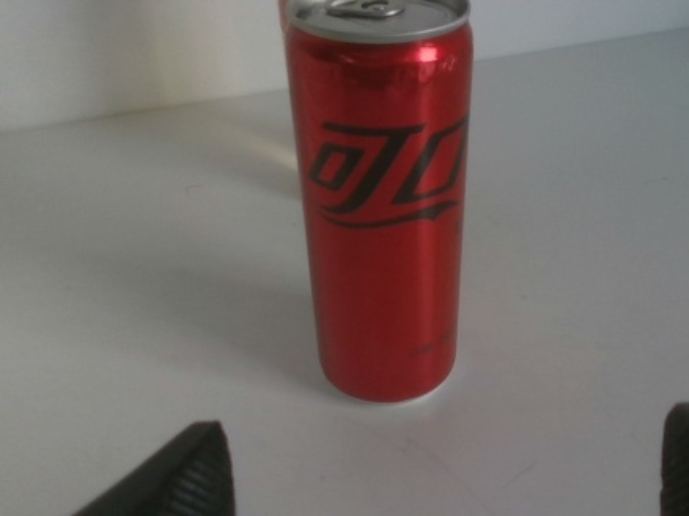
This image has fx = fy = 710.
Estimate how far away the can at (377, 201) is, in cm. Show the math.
Physical size ~ 5.2 cm
Edge pixels: (304, 201), (463, 201)
Size in the image = 463 - 304 = 159 px
Distance = focal length * physical size / size in the image = 710 * 5.2 / 159 = 23.2 cm
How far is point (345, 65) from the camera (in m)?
0.19
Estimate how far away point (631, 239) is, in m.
0.38
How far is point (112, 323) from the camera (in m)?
0.31
